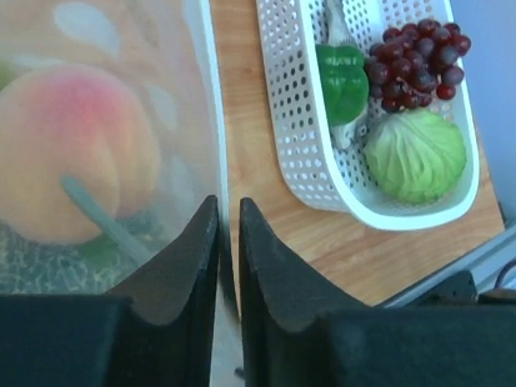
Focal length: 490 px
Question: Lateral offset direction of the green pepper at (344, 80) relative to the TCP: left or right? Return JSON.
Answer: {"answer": "right"}

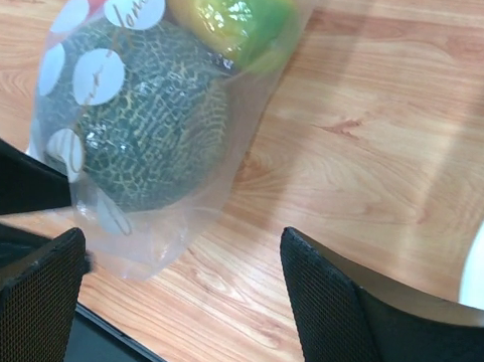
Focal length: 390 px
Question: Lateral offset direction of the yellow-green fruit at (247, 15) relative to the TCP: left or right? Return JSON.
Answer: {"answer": "right"}

